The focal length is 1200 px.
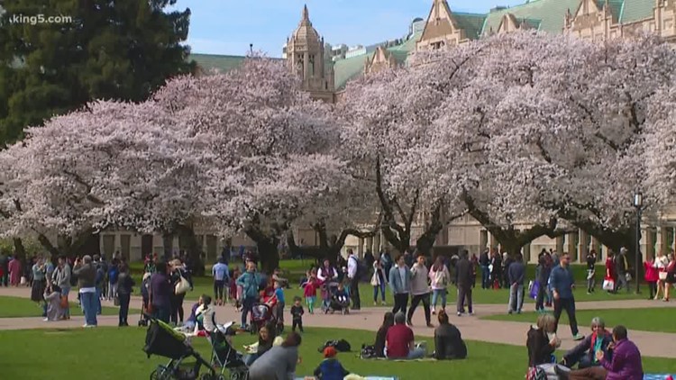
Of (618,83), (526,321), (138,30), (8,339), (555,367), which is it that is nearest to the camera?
(555,367)

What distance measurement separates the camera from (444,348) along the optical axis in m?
20.1

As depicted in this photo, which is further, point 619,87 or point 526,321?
point 619,87

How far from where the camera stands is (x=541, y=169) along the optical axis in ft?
157

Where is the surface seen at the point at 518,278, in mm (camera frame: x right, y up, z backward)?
(4566, -2243, -30344)

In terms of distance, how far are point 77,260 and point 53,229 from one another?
17.8 m

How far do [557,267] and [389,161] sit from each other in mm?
29279

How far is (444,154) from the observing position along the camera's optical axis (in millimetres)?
50469

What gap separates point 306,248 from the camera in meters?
60.0

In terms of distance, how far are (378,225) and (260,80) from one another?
346 inches

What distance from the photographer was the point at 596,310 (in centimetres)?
3142

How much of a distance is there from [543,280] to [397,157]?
885 inches

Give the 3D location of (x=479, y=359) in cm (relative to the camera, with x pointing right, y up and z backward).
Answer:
(233, -280, -1983)

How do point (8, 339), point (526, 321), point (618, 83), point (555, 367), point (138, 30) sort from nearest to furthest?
point (555, 367) < point (8, 339) < point (526, 321) < point (618, 83) < point (138, 30)

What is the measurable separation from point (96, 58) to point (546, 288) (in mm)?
38166

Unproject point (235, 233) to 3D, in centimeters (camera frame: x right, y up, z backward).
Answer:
(-457, -195, -5366)

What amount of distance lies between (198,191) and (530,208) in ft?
48.8

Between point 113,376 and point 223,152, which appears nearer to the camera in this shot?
point 113,376

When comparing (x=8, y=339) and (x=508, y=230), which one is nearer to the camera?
(x=8, y=339)

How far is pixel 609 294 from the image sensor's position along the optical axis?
39.2 meters

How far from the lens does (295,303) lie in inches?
995

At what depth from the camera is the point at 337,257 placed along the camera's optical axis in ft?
180

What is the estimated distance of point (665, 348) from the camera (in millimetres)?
21641
